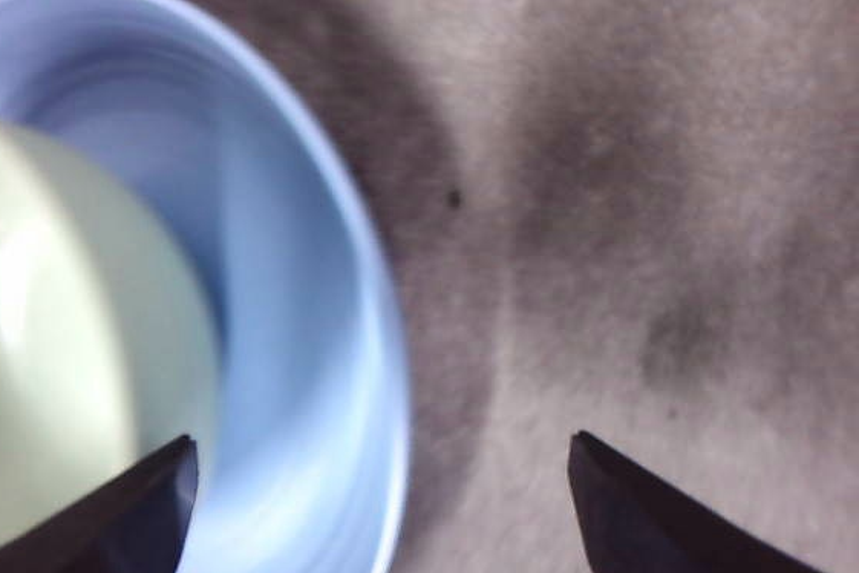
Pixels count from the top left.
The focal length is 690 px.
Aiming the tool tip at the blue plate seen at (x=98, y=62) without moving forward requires 7.7 centimetres to the left and 6.2 centimetres up.
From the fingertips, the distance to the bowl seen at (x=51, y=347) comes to 12.3 centimetres.
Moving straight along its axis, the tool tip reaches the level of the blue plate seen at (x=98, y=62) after 9.3 centimetres.
